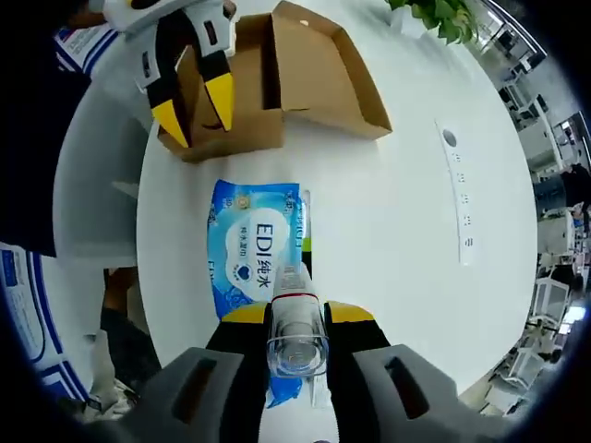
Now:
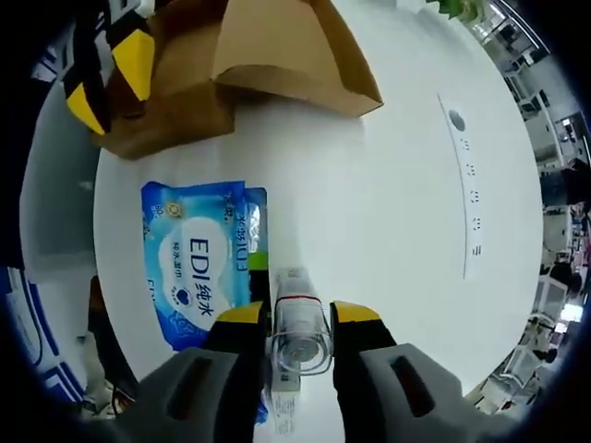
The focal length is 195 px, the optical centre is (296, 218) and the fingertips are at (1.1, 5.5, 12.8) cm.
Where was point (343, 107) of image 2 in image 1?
[363, 132]
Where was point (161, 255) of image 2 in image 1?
[228, 238]
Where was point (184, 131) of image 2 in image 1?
[247, 143]
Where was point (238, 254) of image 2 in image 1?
[297, 234]
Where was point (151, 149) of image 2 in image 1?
[215, 155]
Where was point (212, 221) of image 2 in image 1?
[276, 211]
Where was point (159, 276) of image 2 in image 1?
[223, 256]
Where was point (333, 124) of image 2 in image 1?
[356, 144]
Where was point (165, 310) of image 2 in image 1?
[223, 287]
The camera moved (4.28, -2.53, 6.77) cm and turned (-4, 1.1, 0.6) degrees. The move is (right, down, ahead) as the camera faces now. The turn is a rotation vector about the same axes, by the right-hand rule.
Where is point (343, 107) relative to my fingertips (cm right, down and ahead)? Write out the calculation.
Match in image 1: (363, 132)
Lens distortion: too large to triangulate
Estimated depth ≈ 16.1 cm
Right of the camera ≈ 4.5 cm
Down from the camera ≈ -10.7 cm
From the fingertips = (right, down, depth) − fingertips = (4.5, -10.7, 16.1) − (1.1, 5.5, 12.8) = (3.4, -16.2, 3.3) cm
Between the fingers? no
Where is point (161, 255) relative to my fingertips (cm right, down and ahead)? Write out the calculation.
Match in image 1: (228, 238)
Lens distortion: too large to triangulate
Estimated depth ≈ 15.0 cm
Right of the camera ≈ -12.8 cm
Down from the camera ≈ 3.5 cm
From the fingertips = (right, down, depth) − fingertips = (-12.8, 3.5, 15.0) − (1.1, 5.5, 12.8) = (-13.9, -2.0, 2.2) cm
Between the fingers? no
